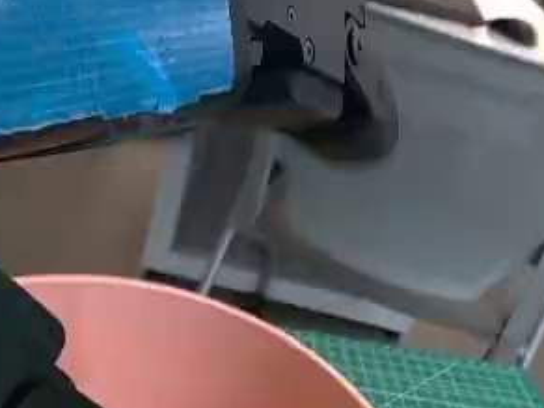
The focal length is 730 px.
Prompt: In this image, which is closer: the spot at pixel (265, 200) or the spot at pixel (75, 250)?
Response: The spot at pixel (265, 200).

Prompt: Tell me the distance from the camera to the spot at pixel (466, 43).
Response: 89.4cm.

Prompt: State how much farther from the camera the spot at pixel (382, 366) is than the spot at pixel (220, 382).
Response: 15.8cm.

Prompt: Estimate the distance that separates the spot at pixel (136, 351) and the spot at pixel (75, 250).
Response: 140.3cm.

Prompt: The spot at pixel (136, 351) vs the spot at pixel (367, 284): is the first one nearer the camera? (yes/no)
Response: Yes.

